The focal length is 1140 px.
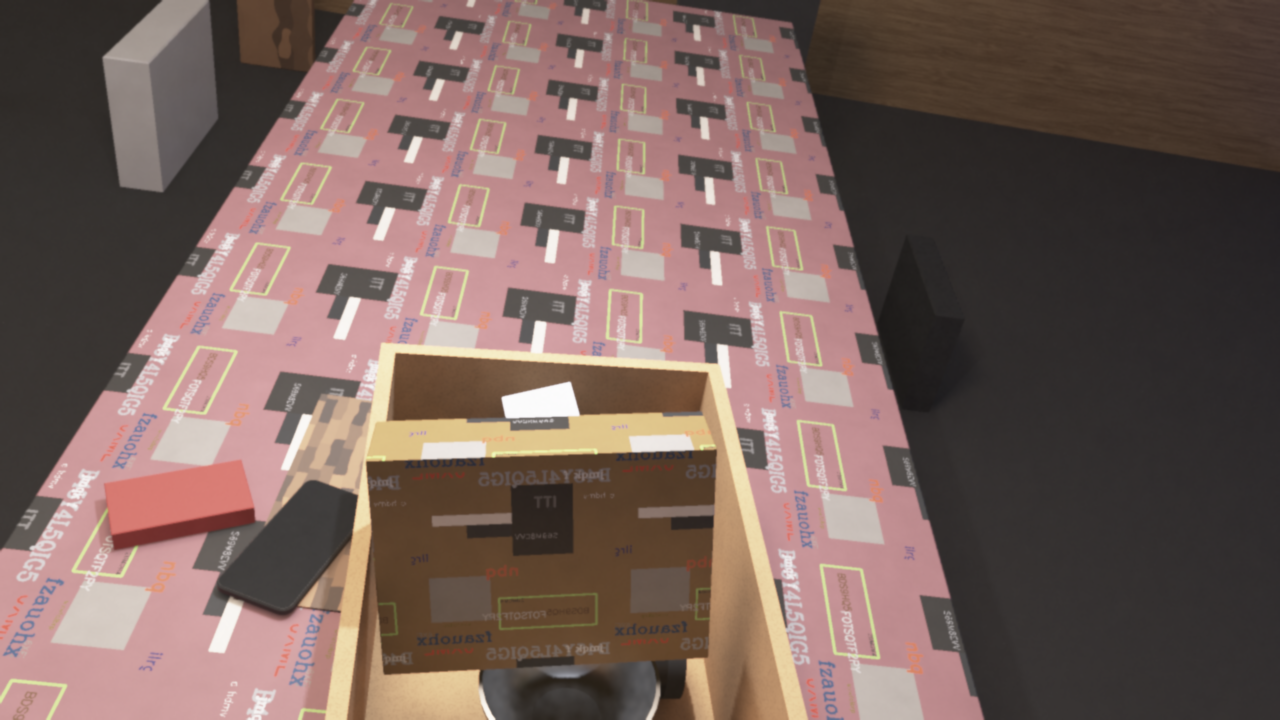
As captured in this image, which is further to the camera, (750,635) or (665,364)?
(665,364)

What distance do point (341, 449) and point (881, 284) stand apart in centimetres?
250.8

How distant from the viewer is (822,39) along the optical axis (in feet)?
14.418

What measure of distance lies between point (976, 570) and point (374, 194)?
1.584m

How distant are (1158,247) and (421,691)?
3599 mm

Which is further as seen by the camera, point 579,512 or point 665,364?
point 665,364

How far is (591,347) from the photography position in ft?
4.322

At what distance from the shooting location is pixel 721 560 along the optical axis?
928 millimetres

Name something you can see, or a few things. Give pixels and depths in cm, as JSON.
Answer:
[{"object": "box", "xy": [178, 504], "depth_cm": 100.1}]

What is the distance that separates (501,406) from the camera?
1019 mm

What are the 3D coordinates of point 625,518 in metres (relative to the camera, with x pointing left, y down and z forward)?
(0.010, 0.107, 0.769)

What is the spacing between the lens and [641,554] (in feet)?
2.561

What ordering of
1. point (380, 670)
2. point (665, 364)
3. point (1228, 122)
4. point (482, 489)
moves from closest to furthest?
point (482, 489), point (380, 670), point (665, 364), point (1228, 122)

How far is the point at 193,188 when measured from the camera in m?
3.249

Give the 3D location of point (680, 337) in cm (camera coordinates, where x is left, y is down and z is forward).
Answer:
(-4.8, -2.7, 136.0)

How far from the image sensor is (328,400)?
1.170m

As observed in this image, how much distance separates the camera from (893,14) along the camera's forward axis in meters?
4.320

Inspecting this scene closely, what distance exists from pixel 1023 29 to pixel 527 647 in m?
4.109
